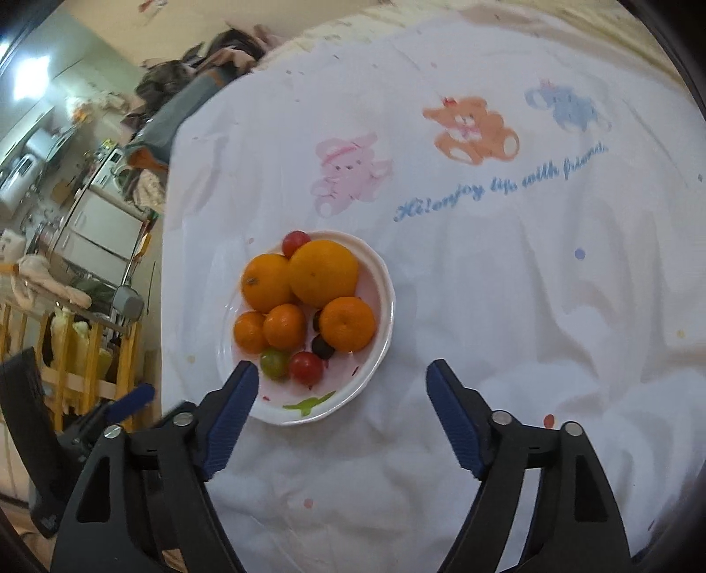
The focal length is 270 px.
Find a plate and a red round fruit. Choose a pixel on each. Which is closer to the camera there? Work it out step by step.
Plate: pixel (287, 403), depth ~ 22.8 cm
Red round fruit: pixel (295, 239), depth ~ 26.6 cm
Comparison: 22.8 < 26.6
Answer: plate
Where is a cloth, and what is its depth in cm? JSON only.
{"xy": [533, 217], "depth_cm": 19.3}
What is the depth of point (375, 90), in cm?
36.5
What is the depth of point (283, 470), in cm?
20.9
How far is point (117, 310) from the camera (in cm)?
145.2
